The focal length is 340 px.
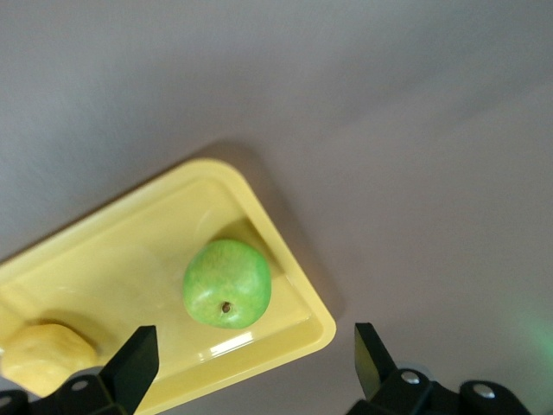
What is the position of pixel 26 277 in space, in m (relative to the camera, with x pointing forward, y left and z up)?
(0.344, 0.262, -0.071)

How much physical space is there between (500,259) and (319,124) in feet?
0.879

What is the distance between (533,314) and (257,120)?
428mm

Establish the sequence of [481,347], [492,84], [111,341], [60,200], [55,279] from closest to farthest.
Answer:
[492,84] < [60,200] < [55,279] < [111,341] < [481,347]

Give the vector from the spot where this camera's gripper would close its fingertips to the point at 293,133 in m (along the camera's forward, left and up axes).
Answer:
(0.124, -0.023, 0.125)

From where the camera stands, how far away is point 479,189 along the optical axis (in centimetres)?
32.7

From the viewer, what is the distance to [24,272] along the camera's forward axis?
0.339 meters

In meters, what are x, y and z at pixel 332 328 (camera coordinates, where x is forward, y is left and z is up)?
(0.371, -0.060, -0.132)

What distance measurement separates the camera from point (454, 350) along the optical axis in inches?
17.74

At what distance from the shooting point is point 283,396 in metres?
0.479

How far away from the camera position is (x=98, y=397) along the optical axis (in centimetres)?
9.8

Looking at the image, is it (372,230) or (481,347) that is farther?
(481,347)

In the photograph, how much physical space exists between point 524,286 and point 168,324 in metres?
0.428

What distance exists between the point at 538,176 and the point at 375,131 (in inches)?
6.96

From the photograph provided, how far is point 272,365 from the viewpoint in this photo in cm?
39.9

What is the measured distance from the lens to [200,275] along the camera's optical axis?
0.289 meters

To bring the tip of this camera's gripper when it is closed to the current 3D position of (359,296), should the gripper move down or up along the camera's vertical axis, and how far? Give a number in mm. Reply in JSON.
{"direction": "down", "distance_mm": 43}

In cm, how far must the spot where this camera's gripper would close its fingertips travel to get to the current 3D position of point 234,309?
13.7

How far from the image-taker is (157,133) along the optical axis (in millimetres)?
280

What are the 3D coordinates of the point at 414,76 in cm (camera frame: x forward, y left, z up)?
(27.0, -11.1, 10.8)

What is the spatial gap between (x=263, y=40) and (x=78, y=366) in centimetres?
38.2

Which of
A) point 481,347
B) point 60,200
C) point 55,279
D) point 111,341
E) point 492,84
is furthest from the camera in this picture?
point 481,347

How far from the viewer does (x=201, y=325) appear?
0.396 meters

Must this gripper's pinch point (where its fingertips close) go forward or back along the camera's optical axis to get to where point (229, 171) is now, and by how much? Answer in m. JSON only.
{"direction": "forward", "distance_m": 0.105}

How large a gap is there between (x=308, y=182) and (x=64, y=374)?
1.073 ft

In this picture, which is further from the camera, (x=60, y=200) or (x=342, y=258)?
(x=342, y=258)
